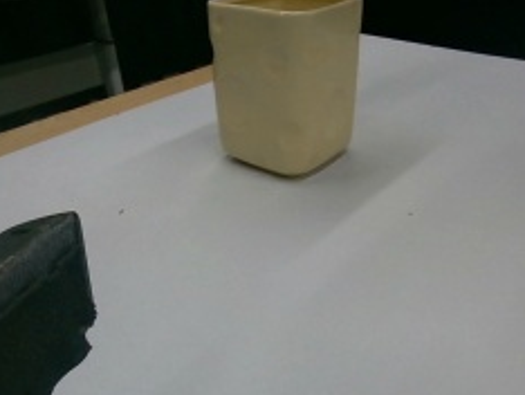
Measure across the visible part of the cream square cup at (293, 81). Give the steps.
Real size: about 9.7 cm
Opposite edges: (214, 81), (355, 81)
Size in the image = 355 - 214 = 141 px
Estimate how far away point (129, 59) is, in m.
1.647
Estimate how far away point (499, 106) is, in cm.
45.8
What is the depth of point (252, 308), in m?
0.239
